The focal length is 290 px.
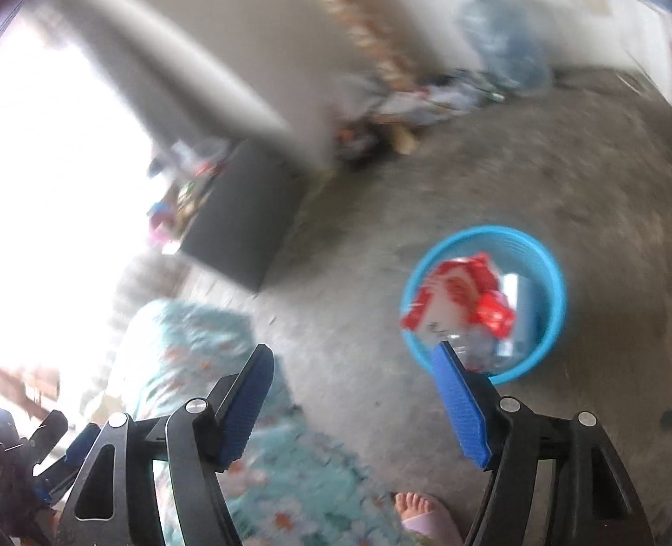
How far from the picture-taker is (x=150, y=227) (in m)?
1.09

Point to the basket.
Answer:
(549, 261)

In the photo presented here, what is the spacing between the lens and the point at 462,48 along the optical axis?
34.85 inches

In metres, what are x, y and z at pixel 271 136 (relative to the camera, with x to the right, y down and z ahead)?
(-0.318, -0.664, 1.264)

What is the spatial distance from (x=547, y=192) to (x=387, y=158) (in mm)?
662

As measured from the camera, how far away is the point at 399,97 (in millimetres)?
1029

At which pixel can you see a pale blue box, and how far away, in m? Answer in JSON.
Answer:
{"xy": [523, 307], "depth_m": 0.390}

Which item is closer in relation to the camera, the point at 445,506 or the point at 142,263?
the point at 445,506

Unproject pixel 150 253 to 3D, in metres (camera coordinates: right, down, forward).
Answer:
(-1.603, -0.175, 2.106)

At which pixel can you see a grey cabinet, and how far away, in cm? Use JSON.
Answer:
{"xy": [240, 214], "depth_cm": 119.0}

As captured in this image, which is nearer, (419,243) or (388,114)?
(419,243)

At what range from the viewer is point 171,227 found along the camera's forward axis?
3.574ft

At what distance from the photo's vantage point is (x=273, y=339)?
1.04 meters

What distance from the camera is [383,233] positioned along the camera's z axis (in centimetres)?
91.5

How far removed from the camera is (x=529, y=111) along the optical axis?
0.71 meters

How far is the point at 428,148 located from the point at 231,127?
1006 millimetres

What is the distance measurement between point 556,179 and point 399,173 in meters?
0.57

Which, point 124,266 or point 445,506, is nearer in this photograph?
point 445,506

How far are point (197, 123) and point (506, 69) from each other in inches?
56.19

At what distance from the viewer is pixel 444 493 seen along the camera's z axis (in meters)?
0.45
